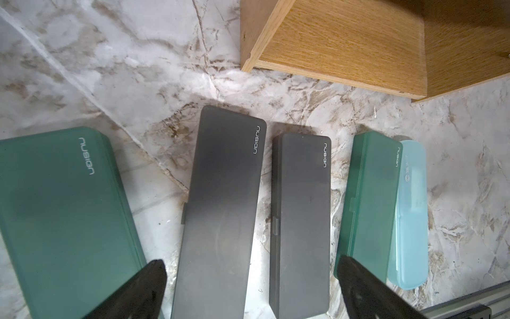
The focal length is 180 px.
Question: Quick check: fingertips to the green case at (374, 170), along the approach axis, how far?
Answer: 15.2 cm.

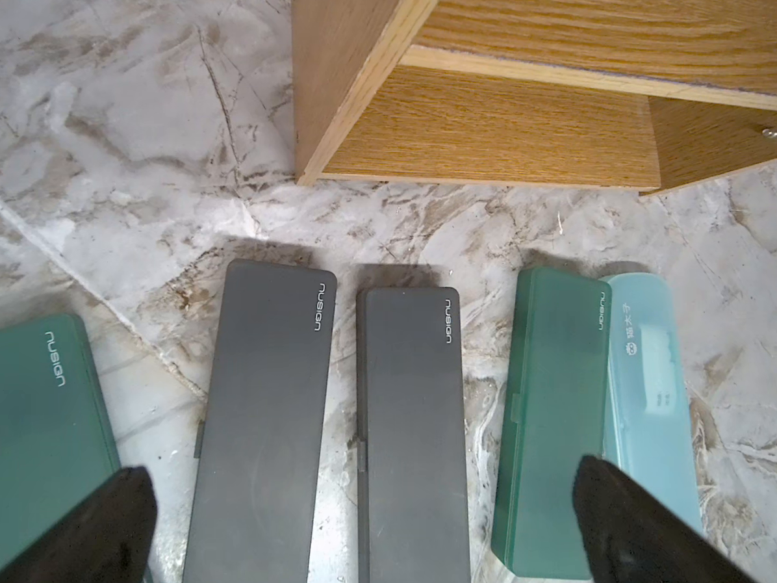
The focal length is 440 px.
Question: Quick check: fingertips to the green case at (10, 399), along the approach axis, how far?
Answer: 10.0 cm.

